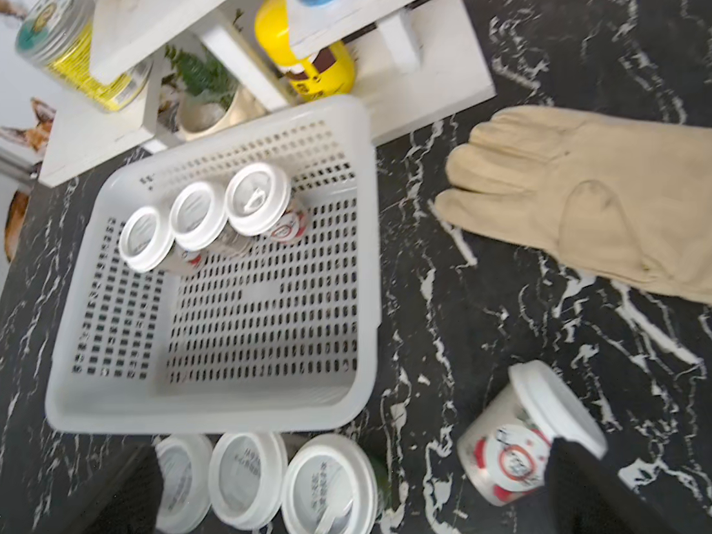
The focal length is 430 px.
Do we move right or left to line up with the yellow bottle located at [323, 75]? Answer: Left
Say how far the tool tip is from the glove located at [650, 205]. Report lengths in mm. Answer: About 352mm
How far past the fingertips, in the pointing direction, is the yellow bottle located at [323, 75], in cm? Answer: About 43.2cm
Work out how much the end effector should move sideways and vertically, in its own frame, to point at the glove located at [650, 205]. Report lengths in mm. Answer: Right 236mm and down 60mm
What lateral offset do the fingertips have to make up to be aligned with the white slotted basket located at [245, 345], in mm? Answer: Left 119mm
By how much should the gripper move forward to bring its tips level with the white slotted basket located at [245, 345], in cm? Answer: About 29.7cm
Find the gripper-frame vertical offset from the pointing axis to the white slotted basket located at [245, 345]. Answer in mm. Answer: Down 236mm
